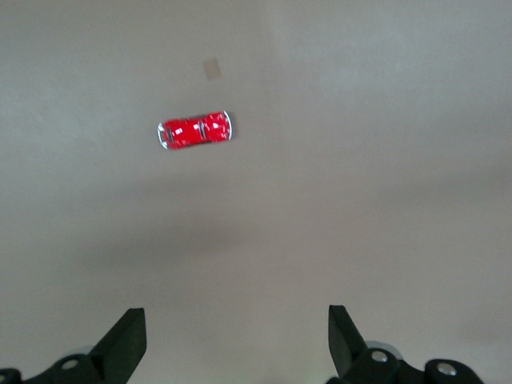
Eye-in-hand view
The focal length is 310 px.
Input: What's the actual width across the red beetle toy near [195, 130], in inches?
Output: Around 1.7 inches, I'd say.
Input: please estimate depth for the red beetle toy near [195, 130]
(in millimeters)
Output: Around 484 millimeters.
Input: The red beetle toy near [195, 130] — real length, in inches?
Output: Probably 4.7 inches.
